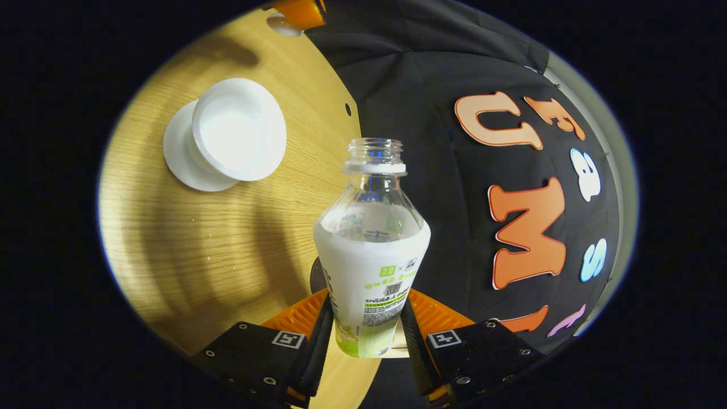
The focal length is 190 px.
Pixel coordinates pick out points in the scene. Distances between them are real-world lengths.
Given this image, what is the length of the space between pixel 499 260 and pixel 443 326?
0.478 metres

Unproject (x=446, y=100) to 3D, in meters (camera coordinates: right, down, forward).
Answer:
(0.278, -0.427, 0.479)

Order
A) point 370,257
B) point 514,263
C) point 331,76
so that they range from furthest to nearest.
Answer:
point 331,76 → point 514,263 → point 370,257

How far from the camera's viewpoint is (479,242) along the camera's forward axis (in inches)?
17.14

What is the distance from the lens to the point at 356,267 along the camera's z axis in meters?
0.070

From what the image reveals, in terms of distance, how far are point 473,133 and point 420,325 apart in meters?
0.597

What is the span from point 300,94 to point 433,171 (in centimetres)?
43.2

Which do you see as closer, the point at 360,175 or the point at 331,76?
the point at 360,175

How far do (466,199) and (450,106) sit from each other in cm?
36.2

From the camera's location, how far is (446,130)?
0.485 metres

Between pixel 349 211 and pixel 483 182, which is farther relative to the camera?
pixel 483 182

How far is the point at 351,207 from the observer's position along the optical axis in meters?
0.080

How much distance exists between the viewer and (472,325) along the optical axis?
0.063 m

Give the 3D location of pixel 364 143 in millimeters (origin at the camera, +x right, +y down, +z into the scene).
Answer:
(-1, -33, 77)

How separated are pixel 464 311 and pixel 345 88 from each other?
37.79 inches

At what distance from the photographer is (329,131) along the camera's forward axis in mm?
417

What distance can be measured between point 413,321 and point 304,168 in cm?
30.5

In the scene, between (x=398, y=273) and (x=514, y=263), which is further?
(x=514, y=263)

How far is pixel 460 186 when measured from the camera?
18.60 inches

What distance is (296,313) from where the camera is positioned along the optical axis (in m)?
0.092

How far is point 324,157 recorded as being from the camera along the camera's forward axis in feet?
1.252

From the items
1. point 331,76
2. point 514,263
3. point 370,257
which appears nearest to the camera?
point 370,257

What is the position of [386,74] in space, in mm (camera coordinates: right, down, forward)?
(72, -525, 461)
